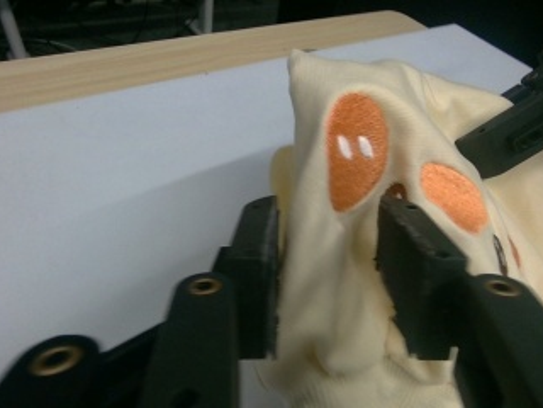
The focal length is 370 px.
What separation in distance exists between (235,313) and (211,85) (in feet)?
0.857

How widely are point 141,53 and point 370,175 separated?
1.012 ft

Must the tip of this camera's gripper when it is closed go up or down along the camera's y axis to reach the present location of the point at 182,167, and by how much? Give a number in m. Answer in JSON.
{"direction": "up", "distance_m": 0.030}

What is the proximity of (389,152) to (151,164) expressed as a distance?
0.158 metres

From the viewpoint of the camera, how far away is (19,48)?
1.383 meters

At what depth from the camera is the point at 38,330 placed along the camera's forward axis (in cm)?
15.9

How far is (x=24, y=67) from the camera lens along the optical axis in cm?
30.8

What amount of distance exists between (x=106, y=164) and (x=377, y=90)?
16.9cm

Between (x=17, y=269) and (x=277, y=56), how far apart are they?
312mm

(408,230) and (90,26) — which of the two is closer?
(408,230)

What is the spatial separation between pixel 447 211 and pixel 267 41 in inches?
14.18

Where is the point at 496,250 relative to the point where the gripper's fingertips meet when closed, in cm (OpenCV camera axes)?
(5.5, 0.7, 0.1)

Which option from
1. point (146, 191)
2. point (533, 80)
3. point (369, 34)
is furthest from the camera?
point (369, 34)

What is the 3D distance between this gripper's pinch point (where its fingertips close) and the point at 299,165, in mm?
21

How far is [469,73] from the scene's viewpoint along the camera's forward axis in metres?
0.400

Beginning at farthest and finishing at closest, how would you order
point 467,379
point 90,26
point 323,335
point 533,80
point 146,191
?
point 90,26
point 146,191
point 533,80
point 323,335
point 467,379

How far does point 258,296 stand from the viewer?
0.255ft

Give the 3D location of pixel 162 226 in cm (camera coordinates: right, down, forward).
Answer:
(-5.8, 1.2, 20.2)

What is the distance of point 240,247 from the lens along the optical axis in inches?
3.23

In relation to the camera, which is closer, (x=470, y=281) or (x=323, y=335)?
(x=470, y=281)

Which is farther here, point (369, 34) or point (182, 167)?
point (369, 34)

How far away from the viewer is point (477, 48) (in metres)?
0.455

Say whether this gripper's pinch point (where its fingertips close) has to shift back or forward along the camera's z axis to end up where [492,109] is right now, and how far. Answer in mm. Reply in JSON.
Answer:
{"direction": "forward", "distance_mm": 52}

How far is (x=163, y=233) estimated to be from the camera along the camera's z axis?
0.653 ft

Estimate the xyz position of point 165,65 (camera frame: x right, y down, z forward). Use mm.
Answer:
(-96, -126, 343)

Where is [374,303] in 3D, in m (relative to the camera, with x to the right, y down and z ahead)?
(0.029, 0.028, 0.100)

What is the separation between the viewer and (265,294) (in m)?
0.078
